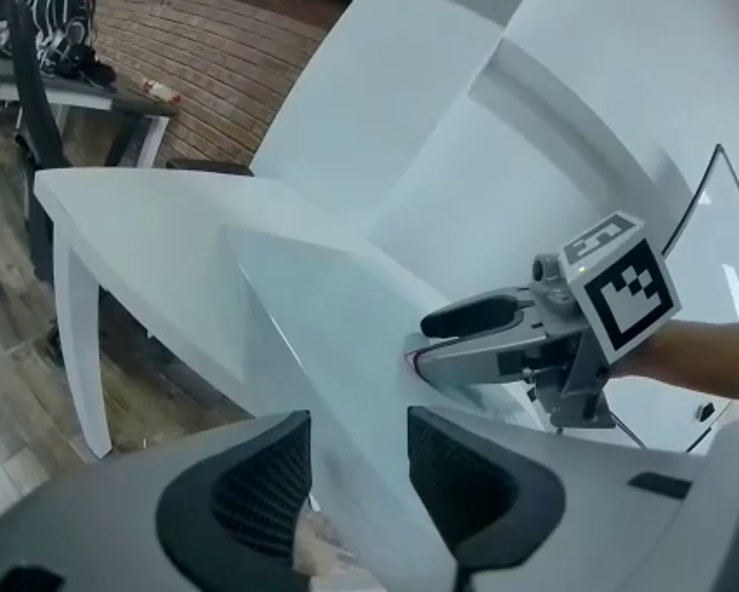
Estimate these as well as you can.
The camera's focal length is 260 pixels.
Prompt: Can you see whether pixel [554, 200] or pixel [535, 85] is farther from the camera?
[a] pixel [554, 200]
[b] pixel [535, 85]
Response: [a] pixel [554, 200]

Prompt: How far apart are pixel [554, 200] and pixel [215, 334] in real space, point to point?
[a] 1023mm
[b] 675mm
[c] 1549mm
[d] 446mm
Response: [a] 1023mm

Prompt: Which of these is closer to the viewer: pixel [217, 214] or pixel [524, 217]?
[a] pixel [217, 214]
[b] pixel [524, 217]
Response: [a] pixel [217, 214]

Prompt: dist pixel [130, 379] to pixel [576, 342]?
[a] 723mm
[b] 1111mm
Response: [b] 1111mm

